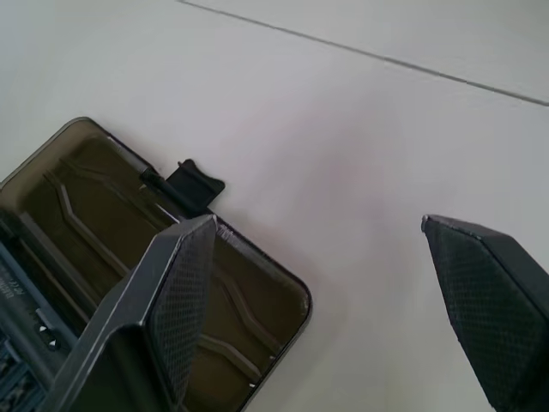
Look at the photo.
Out of the point at column 474, row 79 and the point at column 328, row 335, closest to the camera is the point at column 328, row 335.
Out of the point at column 250, row 210 and the point at column 24, row 199, closest to the camera is the point at column 250, row 210.
Out of the point at column 85, row 181 and the point at column 276, row 223, closest to the camera is the point at column 276, row 223.
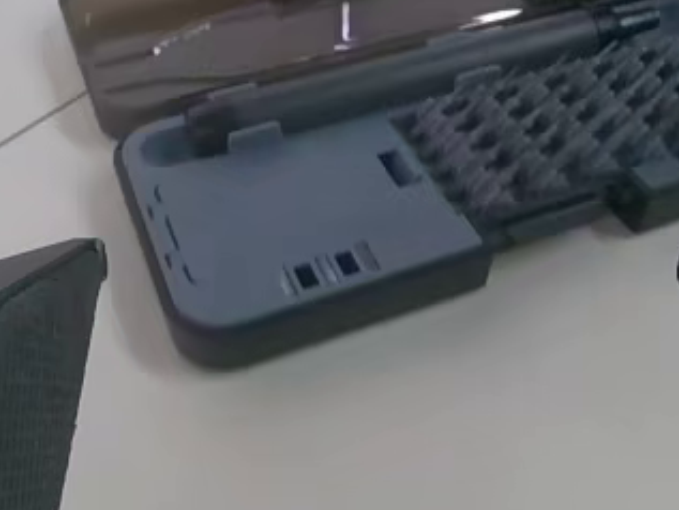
Out of the point at column 121, row 316 and the point at column 656, row 35, closest to the camera is the point at column 121, row 316.
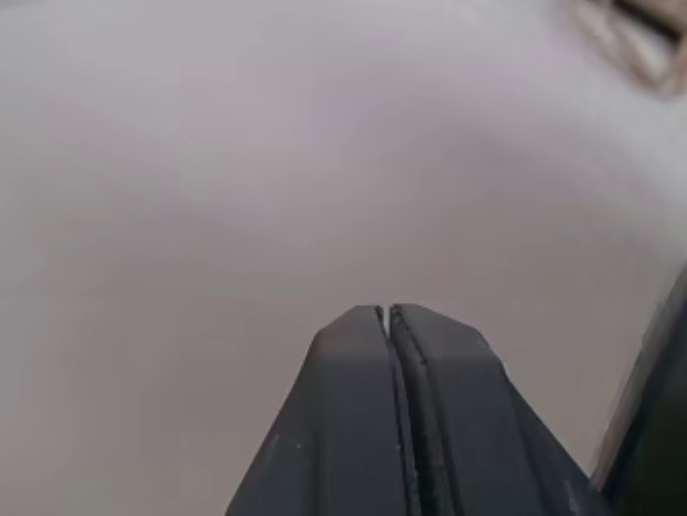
Out of the point at column 529, row 422 and the point at column 580, row 38, closest to the camera is the point at column 529, row 422.
